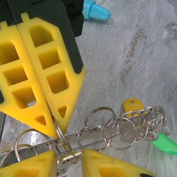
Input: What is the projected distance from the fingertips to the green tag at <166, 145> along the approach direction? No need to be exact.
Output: 2 inches
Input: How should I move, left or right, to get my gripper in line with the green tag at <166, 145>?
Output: right
